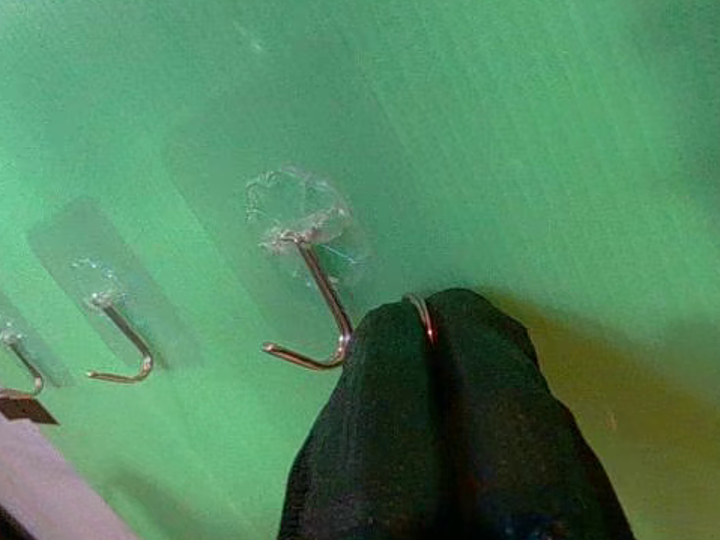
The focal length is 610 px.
- closer to viewer the spot at pixel x=460, y=438 vs the metal hook seen at x=335, y=309: The spot at pixel x=460, y=438
- deeper object, the spot at pixel x=620, y=250 vs the spot at pixel x=95, y=254: The spot at pixel x=95, y=254
- depth at the spot at pixel x=487, y=251: 3.7 inches
- measured depth of the spot at pixel x=295, y=279: 4.8 inches
- true distance the spot at pixel x=620, y=250 to the metal hook seen at x=335, y=309: 2.2 inches
- straight-line distance the spot at pixel x=152, y=103 to the spot at pixel x=95, y=254: 2.6 inches
- dist the spot at pixel x=460, y=438 to the spot at pixel x=487, y=251: 1.4 inches
